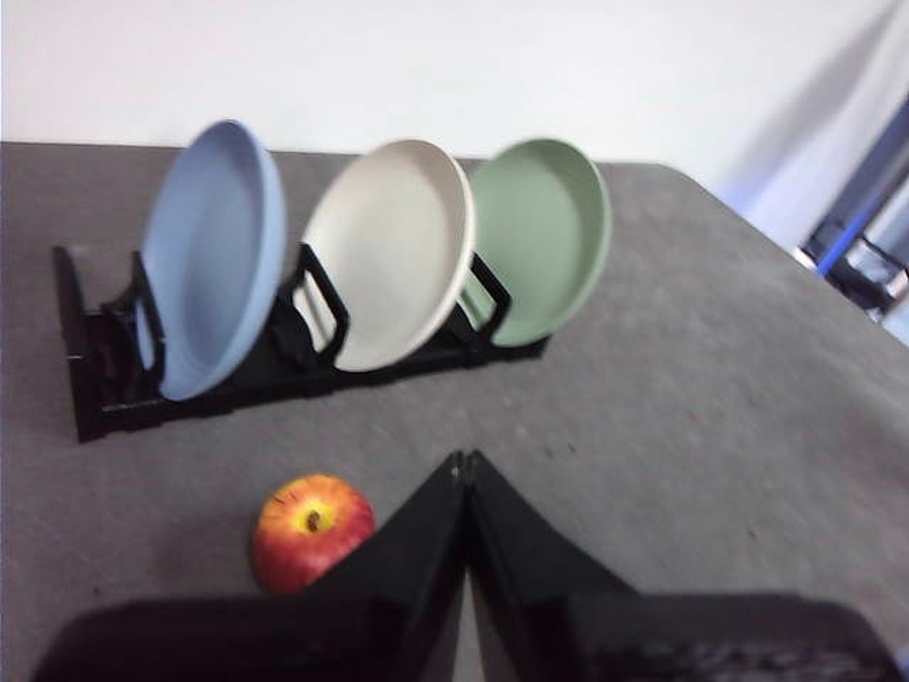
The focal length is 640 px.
Of two statements, 'the apple at x=317, y=517 is left of the centre' and 'the apple at x=317, y=517 is right of the centre', which is false, the first or the second?
Answer:
the second
Which direction in the camera image, right or left, would you advise sending the gripper so it ends up nearer the apple at x=317, y=517?
Answer:
left
